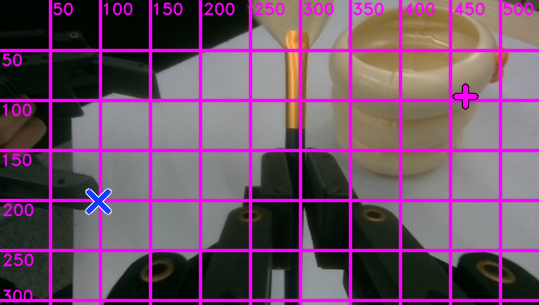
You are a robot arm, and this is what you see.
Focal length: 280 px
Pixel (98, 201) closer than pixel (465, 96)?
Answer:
yep
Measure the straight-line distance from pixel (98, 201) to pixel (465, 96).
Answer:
about 0.208 m
